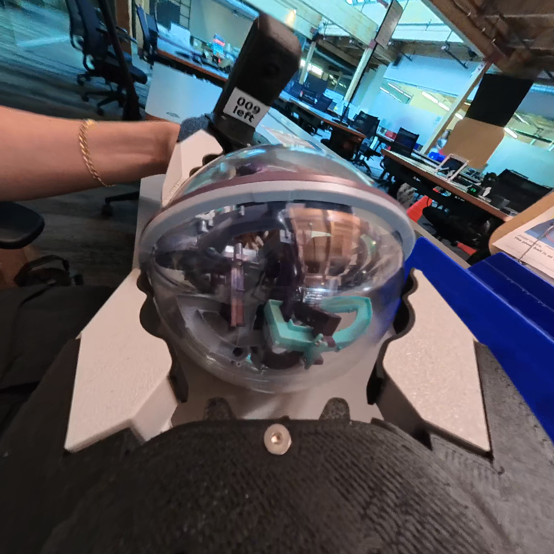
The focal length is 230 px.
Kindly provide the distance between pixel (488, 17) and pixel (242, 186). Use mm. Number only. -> 7789
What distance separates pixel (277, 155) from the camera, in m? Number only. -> 0.11
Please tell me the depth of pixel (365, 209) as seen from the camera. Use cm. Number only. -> 9
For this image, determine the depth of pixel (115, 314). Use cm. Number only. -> 9
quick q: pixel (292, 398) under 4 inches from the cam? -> no
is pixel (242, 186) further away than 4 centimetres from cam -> yes
